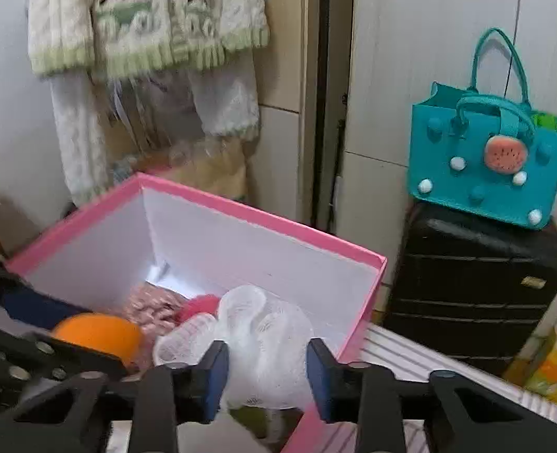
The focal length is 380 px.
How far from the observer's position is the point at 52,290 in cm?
24.7

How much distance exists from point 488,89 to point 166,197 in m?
0.725

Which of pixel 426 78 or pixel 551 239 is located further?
pixel 426 78

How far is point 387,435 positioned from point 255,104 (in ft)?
3.688

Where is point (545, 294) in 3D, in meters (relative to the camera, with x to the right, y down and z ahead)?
(0.537, 0.121, 0.638)

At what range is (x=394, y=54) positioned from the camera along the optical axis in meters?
0.769

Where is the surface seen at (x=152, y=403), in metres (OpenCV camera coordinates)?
(-0.027, 0.037, 0.073)

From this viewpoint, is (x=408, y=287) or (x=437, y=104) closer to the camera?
(x=437, y=104)

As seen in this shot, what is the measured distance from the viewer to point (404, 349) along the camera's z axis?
301 mm

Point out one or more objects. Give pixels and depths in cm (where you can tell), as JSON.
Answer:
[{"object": "white mesh sponge", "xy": [267, 345]}, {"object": "box", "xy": [251, 215], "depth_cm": 26.2}]

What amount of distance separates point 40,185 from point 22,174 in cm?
9.3

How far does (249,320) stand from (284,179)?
3.648ft

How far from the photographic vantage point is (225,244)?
0.288 metres

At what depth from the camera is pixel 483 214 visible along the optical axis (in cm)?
68.1

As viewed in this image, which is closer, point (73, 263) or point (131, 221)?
point (73, 263)

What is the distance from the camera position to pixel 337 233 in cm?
109.5

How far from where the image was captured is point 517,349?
0.732 meters

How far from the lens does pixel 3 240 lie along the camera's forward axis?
3.916 feet
